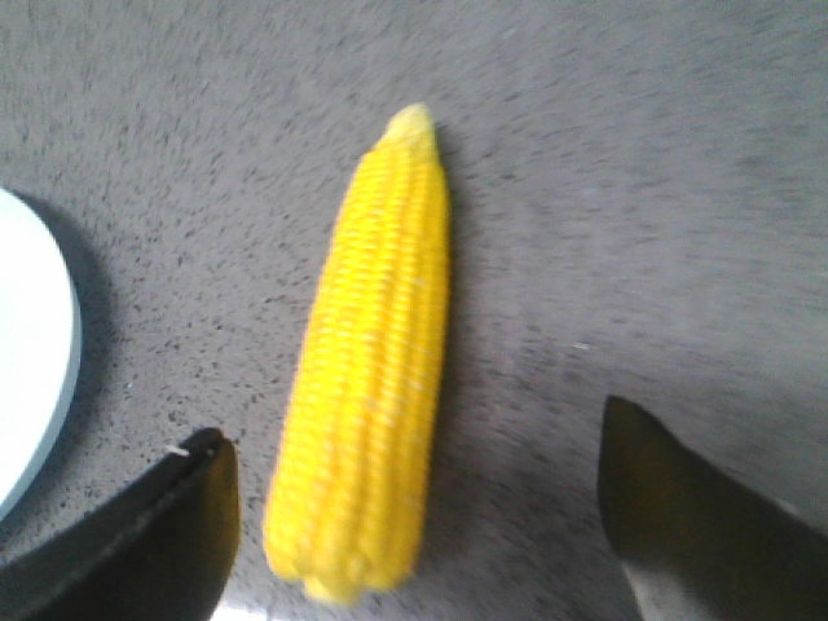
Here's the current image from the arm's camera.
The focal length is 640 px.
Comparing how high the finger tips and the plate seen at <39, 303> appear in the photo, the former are lower.
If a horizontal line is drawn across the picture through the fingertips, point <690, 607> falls below it.
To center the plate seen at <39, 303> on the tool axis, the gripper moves 157mm to the left and 25mm down.
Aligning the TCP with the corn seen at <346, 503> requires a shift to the left.
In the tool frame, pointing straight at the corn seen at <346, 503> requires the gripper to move down.
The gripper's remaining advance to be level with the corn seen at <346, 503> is 53mm.
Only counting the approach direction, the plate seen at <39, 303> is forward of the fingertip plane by 149mm.
